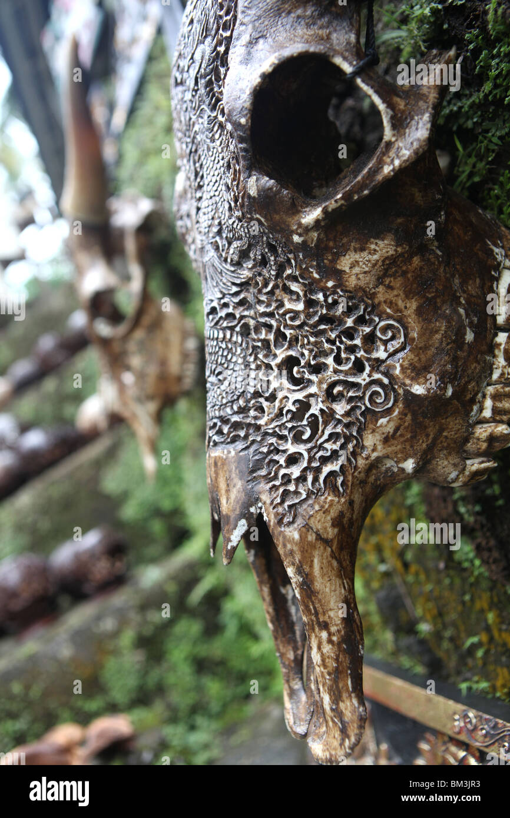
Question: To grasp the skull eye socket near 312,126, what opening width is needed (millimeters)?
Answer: It's about 65 mm across.

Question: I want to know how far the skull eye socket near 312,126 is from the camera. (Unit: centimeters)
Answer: 40.2 cm from the camera.

